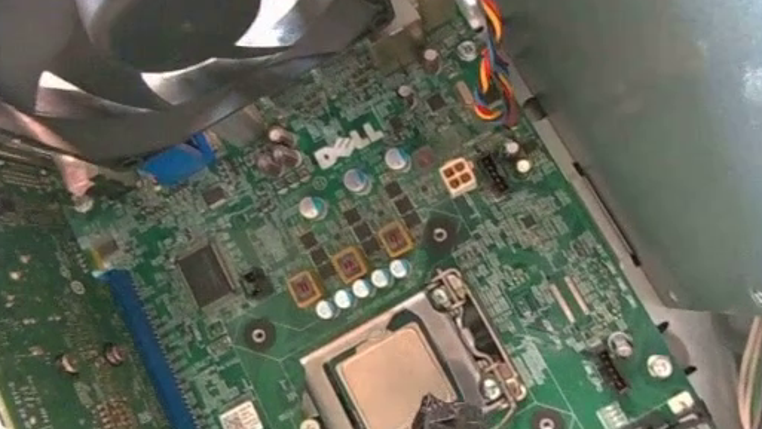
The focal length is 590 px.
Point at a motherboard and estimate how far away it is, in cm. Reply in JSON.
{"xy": [196, 343], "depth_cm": 21.9}
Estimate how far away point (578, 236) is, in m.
0.215
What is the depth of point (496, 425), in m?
0.205
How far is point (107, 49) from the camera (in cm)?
12.4
